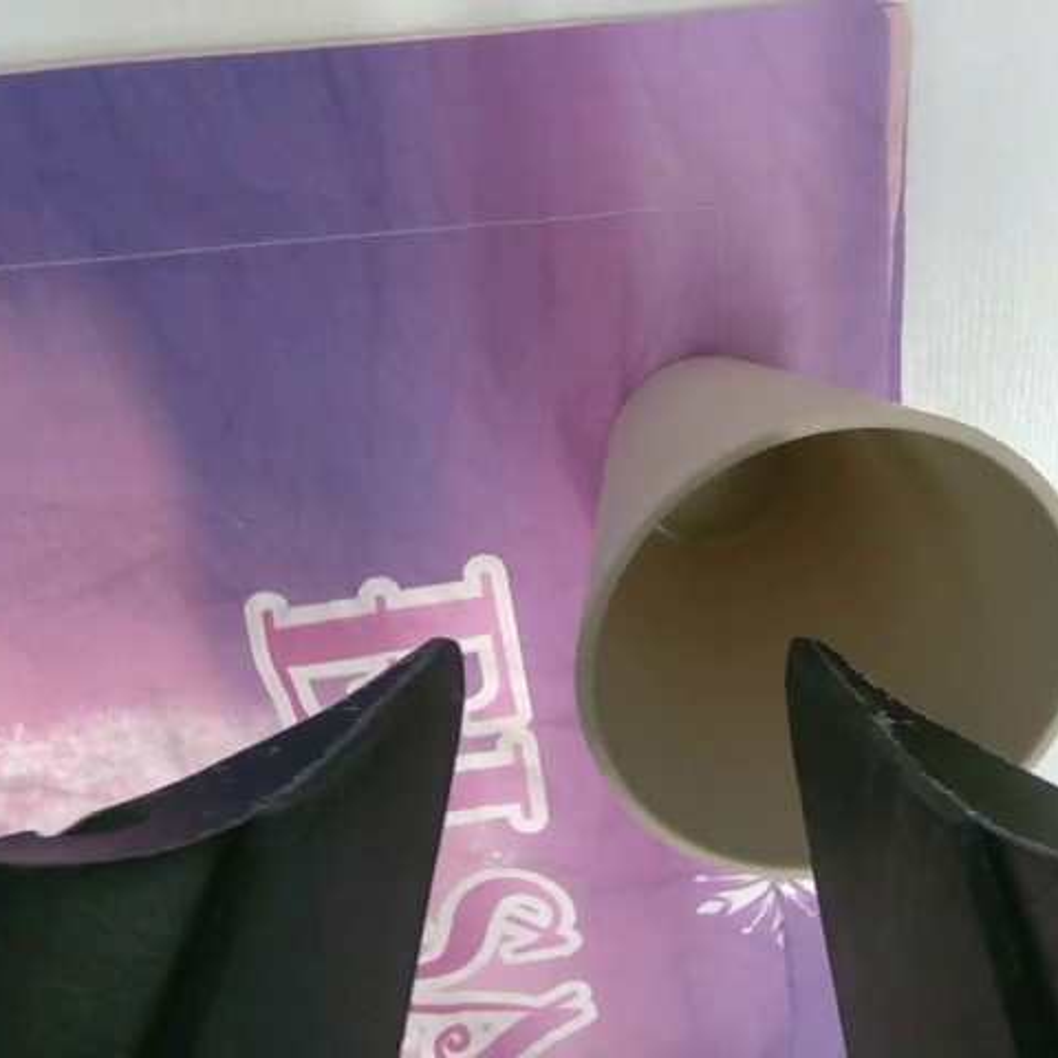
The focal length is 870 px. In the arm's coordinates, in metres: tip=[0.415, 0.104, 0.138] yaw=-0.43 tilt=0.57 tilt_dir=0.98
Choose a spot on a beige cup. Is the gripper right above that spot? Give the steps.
Beige cup: at (779, 505)
Going straight down, the gripper lands at: (621, 652)
Offset right in the picture ≈ 0.058 m
Offset up in the picture ≈ -0.006 m, ignoring height (the point only appears above the landing spot because of the viewpoint)
Picture right, in the arm's axes = (cos(yaw), sin(yaw)) = (cos(-0.43), sin(-0.43)) = (0.909, -0.417)
Picture up, in the arm's axes = (-sin(yaw), cos(yaw)) = (0.417, 0.909)
Move = offset right × picture right + offset up × picture up = 0.058 × (0.909, -0.417) + (-0.006) × (0.417, 0.909) = (0.050, -0.030) m
Target = tip + move = (0.415, 0.104) + (0.050, -0.030) = (0.465, 0.074) m
Length of the move = √(0.050² + (-0.030)²) = 0.058 m
Lined up (within 0.02 m)? 0.058 ≥ 0.02, so no
